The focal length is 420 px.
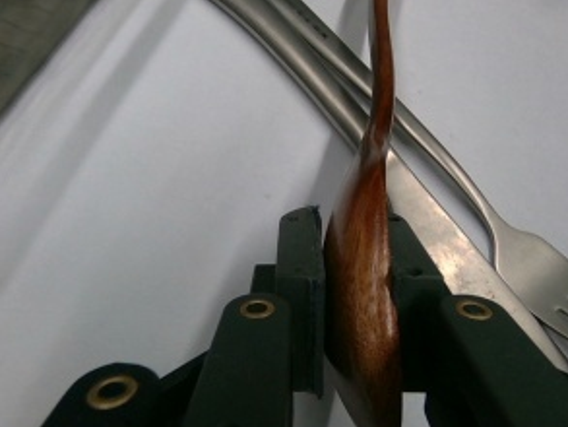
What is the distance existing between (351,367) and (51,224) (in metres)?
0.098

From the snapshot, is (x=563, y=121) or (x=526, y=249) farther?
(x=563, y=121)

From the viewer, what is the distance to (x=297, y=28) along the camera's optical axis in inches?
6.47

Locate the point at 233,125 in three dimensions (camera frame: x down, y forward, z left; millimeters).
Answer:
(-30, 145, 17)

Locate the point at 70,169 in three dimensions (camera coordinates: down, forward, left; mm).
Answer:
(-14, 134, 66)

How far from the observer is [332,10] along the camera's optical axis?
17.5cm

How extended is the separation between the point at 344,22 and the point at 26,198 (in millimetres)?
133

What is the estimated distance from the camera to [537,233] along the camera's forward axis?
0.428 ft

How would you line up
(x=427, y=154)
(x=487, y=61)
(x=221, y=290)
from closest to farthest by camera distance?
(x=221, y=290) < (x=427, y=154) < (x=487, y=61)

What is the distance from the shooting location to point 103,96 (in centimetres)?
14.8

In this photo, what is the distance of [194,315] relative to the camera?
0.115 meters

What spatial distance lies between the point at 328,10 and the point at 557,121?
100 mm

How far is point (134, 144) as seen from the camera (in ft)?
0.457

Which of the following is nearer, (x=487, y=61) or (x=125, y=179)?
(x=125, y=179)

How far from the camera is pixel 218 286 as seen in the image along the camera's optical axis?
4.68 inches

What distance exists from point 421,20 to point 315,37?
51 millimetres

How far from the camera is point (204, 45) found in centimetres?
16.1

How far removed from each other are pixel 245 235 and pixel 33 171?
6.9cm

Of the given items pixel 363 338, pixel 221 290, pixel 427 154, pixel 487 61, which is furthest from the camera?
pixel 487 61

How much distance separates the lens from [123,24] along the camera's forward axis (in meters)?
0.164

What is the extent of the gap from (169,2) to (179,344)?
13.5 centimetres

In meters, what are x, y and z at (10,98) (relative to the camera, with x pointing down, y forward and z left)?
(-0.038, 0.140, 0.089)

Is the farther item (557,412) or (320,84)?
(320,84)
